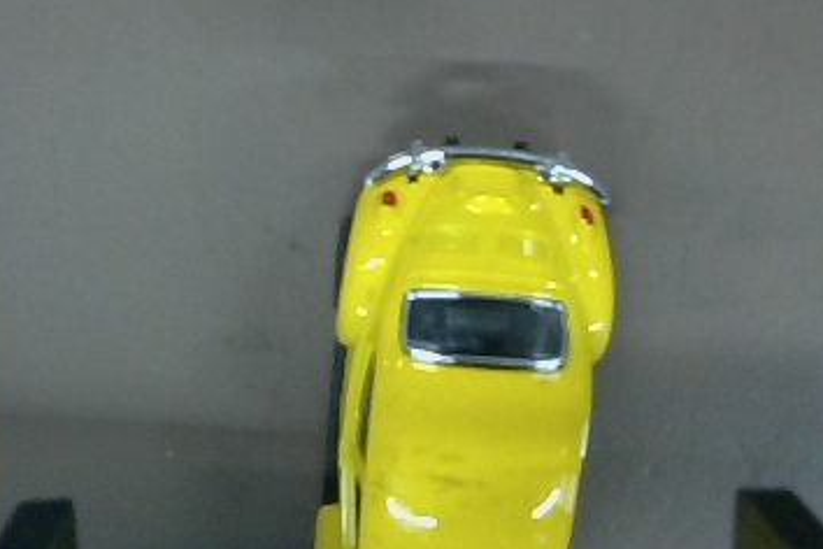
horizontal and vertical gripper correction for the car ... 0.5 inches right; 1.4 inches up
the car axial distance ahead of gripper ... 0.5 inches
